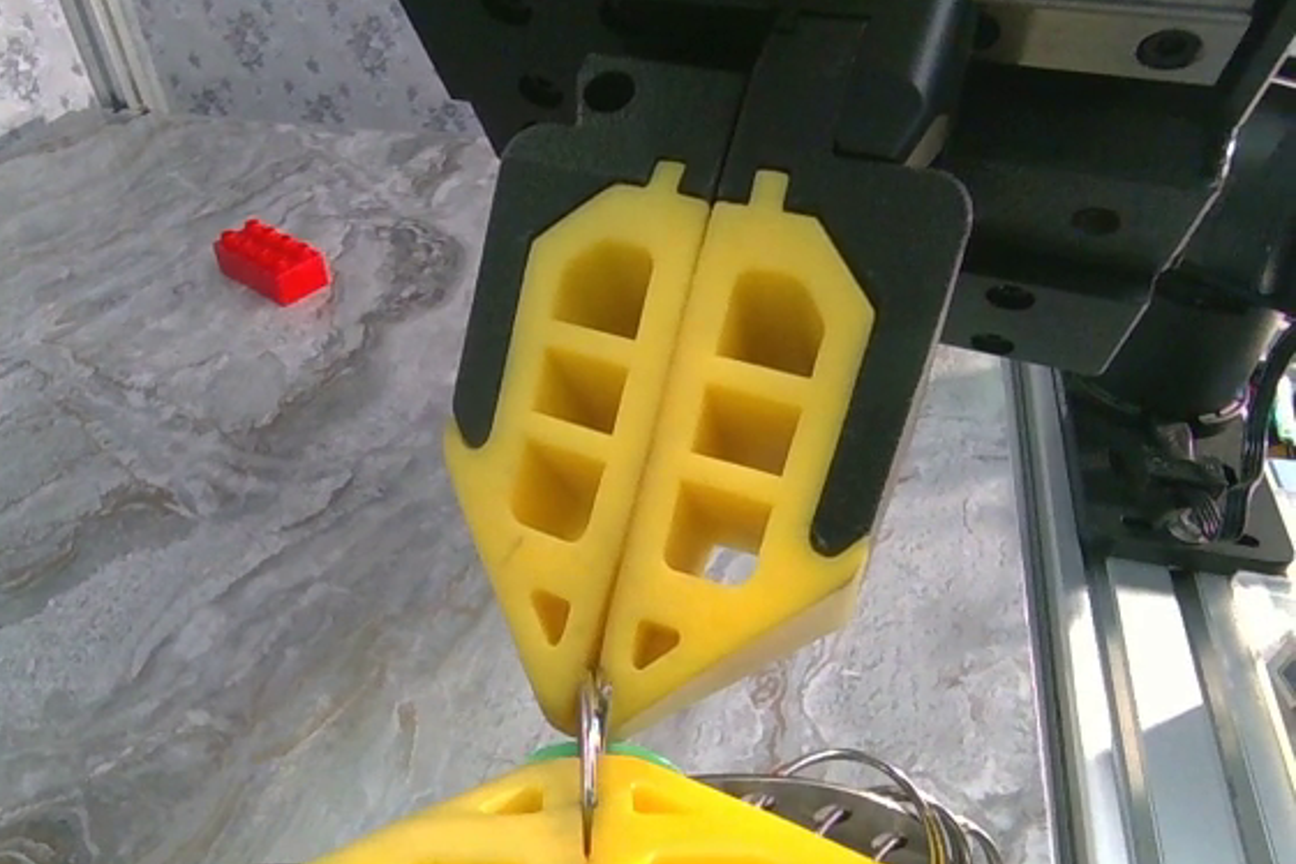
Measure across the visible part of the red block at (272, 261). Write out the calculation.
Actual size ≈ 3.6 cm
Edges: (259, 290), (286, 234)
Size in pixels = sqrt((286 - 259)^2 + (290 - 234)^2) = 62 px
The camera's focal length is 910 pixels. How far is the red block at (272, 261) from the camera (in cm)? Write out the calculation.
Distance from the camera = focal length * actual size / size in pixels = 910 * 3.6 / 62 = 52.8 cm
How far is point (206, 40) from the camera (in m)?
0.770
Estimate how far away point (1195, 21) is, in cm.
9.1
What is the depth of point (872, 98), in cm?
9.1
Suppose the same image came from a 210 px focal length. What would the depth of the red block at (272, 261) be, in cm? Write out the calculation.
Distance from the camera = focal length * actual size / size in pixels = 210 * 3.6 / 62 = 12.2 cm
